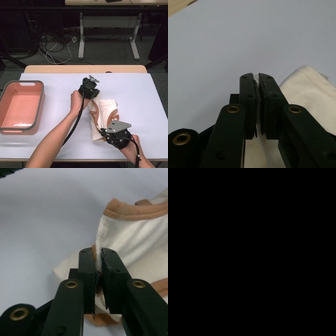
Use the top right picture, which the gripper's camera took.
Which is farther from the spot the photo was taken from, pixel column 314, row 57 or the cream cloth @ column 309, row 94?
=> pixel column 314, row 57
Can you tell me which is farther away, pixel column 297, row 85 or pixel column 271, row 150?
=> pixel column 297, row 85
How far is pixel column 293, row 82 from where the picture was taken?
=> roughly 194 millimeters
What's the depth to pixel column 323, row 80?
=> roughly 193 millimeters
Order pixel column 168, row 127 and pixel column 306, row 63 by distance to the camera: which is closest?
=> pixel column 168, row 127
